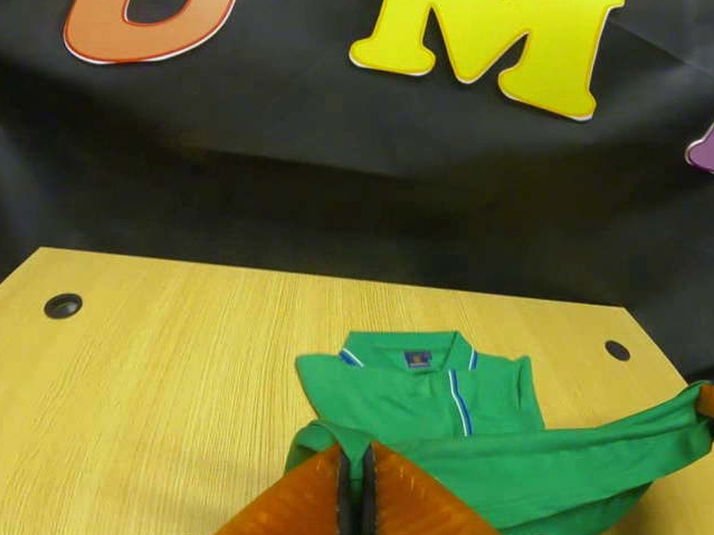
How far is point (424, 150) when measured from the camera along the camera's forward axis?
0.432 m

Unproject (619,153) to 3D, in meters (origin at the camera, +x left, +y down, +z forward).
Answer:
(-0.381, -0.205, 0.398)

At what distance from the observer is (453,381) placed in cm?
34.5

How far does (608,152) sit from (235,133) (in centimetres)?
51.5

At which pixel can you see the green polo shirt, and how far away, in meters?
(428, 405), 0.314 meters

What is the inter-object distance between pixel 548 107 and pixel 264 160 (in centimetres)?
38.2

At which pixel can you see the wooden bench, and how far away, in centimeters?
[126, 422], 24.0 centimeters

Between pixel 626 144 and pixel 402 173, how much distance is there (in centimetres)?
34.6

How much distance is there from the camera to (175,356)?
0.329m

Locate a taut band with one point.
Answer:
[584, 456]

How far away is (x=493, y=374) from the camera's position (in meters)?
0.358

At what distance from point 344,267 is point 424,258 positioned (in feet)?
0.396

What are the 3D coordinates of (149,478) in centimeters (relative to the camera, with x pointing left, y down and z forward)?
(16.7, 18.2, 19.9)

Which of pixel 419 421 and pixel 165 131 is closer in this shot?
pixel 419 421

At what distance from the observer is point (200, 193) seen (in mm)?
464

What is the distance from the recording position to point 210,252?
1.702ft

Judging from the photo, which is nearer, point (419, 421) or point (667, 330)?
point (419, 421)

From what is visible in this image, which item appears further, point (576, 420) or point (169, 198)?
point (169, 198)

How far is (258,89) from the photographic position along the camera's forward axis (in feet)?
1.280

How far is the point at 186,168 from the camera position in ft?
1.441
